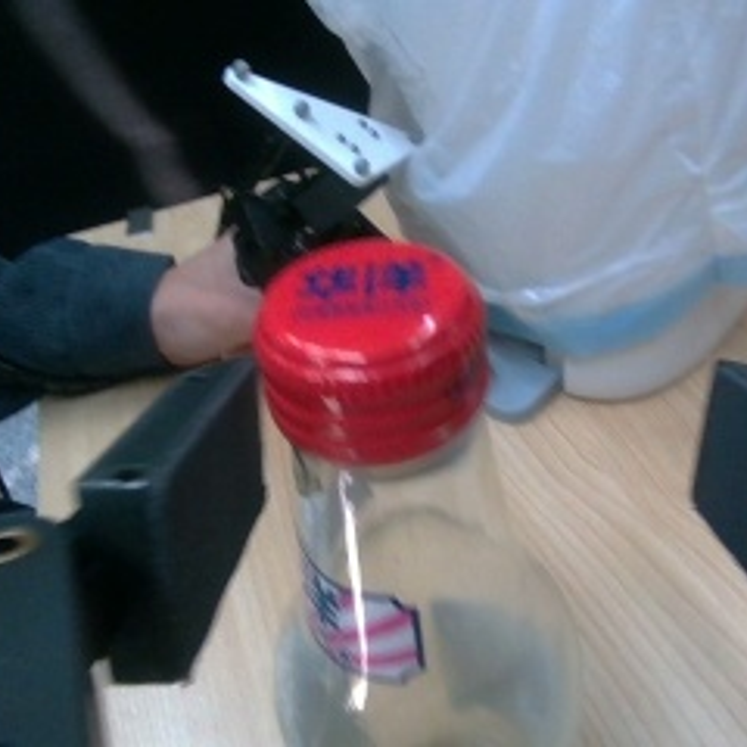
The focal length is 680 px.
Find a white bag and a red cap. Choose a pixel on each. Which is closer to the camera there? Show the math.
White bag: pixel (639, 132), depth ≈ 24.0 cm
Red cap: pixel (371, 347), depth ≈ 7.1 cm
Depths: 7.1 < 24.0
Closer: red cap
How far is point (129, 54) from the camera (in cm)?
114.5
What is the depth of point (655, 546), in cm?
28.8
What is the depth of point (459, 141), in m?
0.28
